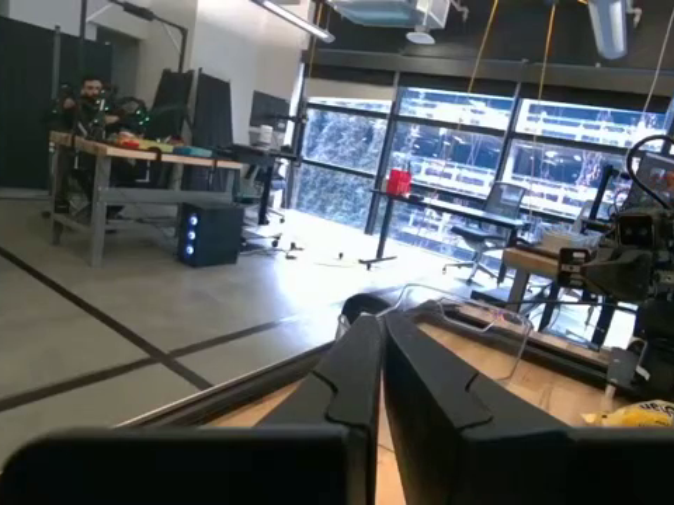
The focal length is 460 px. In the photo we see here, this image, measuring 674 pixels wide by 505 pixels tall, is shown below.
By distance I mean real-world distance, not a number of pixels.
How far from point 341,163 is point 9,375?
11.662 feet

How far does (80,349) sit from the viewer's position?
2.15 meters

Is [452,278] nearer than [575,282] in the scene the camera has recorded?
No

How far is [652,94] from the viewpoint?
3.20m

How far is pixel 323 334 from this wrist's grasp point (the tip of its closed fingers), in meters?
2.81

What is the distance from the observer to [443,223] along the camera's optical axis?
458.3 centimetres

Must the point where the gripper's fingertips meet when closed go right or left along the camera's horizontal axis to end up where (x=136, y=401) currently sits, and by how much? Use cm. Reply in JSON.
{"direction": "left", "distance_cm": 82.4}

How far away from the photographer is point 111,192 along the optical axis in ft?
10.65

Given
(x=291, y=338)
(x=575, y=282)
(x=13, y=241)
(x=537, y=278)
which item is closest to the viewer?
(x=575, y=282)

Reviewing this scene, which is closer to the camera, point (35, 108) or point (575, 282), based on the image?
point (575, 282)

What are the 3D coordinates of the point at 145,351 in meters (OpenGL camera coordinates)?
(-0.945, -0.488, -2.245)

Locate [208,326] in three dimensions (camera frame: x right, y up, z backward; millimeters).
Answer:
(-753, -433, -2676)

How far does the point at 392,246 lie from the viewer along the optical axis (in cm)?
491.1

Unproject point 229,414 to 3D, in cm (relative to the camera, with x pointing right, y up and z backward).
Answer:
(-10.3, -15.5, -43.5)

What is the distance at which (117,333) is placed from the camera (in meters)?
2.39

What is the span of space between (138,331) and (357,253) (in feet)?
9.09

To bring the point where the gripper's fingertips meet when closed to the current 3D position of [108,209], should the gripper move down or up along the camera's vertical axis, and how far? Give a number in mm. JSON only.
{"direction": "up", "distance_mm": 354}

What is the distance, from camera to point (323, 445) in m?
0.03

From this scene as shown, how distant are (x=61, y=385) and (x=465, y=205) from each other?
345.3 cm

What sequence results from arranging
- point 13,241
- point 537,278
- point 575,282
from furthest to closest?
point 13,241 → point 537,278 → point 575,282

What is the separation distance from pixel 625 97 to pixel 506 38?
102.5 centimetres

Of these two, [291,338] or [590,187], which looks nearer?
[291,338]

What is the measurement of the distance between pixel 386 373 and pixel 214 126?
164.28 inches

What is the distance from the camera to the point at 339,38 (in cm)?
451.1

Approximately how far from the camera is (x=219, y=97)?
404.9 cm

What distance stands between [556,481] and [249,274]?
383.6cm

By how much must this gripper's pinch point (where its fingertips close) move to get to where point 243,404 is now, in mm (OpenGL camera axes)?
(-105, -132, -345)
